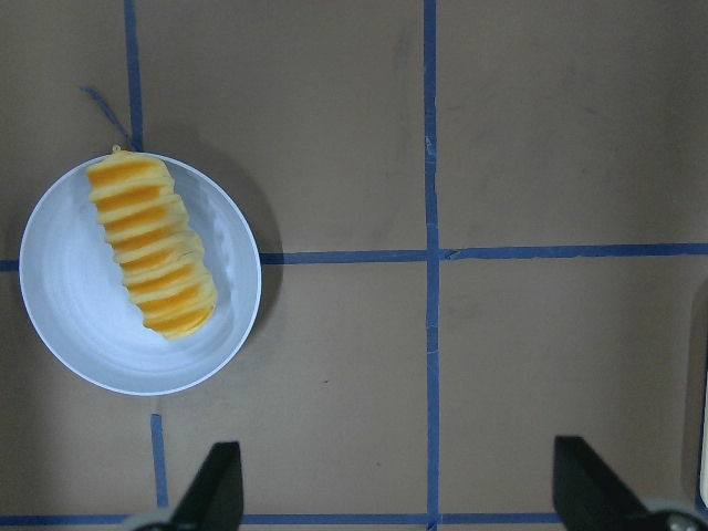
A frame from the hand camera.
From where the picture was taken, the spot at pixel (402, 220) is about 430 millimeters away.
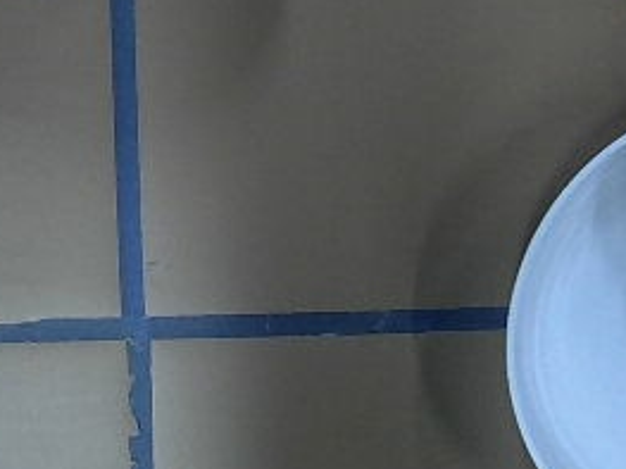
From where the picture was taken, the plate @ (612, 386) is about 475 millimeters away.
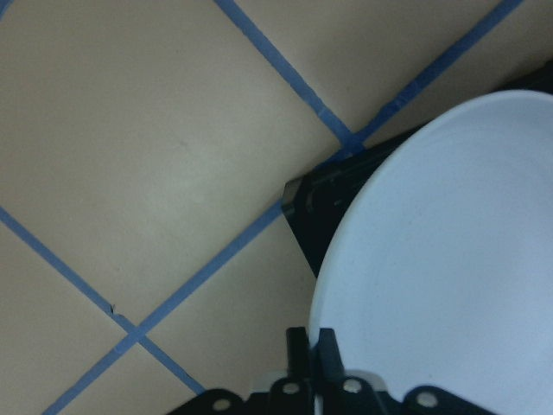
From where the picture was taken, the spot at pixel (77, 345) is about 342 millimeters away.
